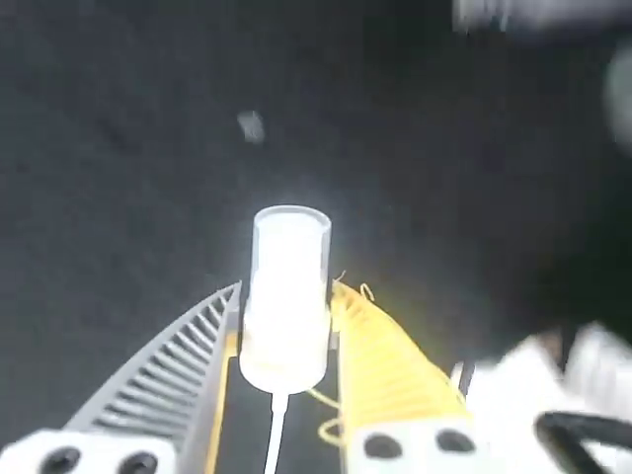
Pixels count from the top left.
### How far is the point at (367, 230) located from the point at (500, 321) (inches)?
3.5 in

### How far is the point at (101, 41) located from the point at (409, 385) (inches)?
9.2 in

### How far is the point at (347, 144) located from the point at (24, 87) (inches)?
7.2 in

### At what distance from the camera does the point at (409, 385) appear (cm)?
9.0 cm

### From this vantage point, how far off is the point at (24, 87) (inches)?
9.8 in

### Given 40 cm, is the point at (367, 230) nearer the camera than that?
yes

